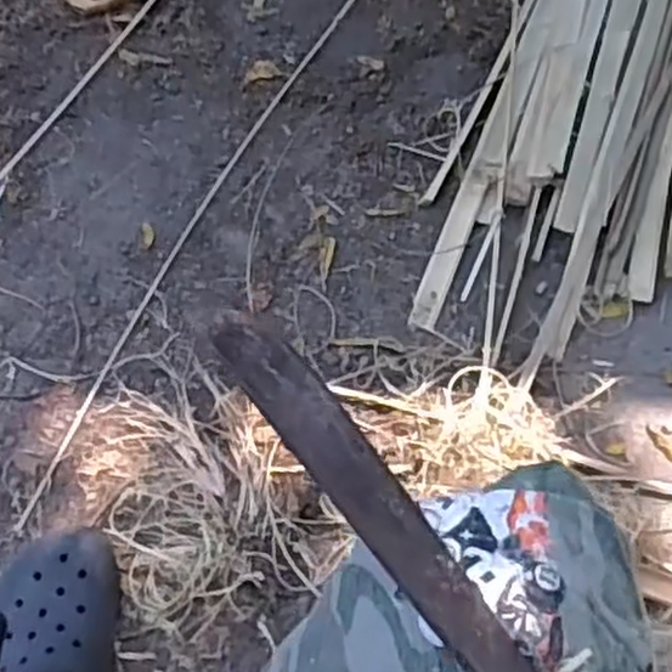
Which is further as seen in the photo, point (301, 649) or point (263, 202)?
point (263, 202)

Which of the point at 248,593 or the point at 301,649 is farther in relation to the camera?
the point at 248,593

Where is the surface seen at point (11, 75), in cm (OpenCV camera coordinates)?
(-46.2, -37.0, 120.7)

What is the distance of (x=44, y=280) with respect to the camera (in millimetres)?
1061

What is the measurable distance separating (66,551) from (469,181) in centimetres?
65.2

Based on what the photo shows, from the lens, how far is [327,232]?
110.1cm

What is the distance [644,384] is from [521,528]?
61.1 centimetres

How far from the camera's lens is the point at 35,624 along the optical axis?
2.639ft

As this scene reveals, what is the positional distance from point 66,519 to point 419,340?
1.420 feet

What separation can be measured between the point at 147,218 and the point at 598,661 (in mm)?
823

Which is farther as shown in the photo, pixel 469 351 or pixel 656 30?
pixel 656 30

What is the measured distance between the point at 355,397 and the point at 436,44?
0.588 m

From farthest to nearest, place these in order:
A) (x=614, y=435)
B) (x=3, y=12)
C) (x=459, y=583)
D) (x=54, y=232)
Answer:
(x=3, y=12)
(x=54, y=232)
(x=614, y=435)
(x=459, y=583)

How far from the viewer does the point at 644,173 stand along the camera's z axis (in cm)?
109.4

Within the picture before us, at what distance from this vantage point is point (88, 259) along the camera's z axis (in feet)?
3.528

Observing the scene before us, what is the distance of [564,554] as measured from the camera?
44.5cm

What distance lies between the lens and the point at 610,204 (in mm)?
1070

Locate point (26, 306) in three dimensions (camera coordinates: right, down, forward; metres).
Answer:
(-0.376, -0.036, 1.042)

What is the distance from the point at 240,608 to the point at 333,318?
0.350 metres

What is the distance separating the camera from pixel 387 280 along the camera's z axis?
3.503ft

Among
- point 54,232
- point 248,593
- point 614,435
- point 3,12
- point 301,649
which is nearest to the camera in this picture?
point 301,649

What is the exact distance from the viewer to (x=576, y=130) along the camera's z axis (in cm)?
110.9

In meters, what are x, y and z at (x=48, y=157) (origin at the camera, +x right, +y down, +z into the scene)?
(-0.391, -0.243, 1.158)
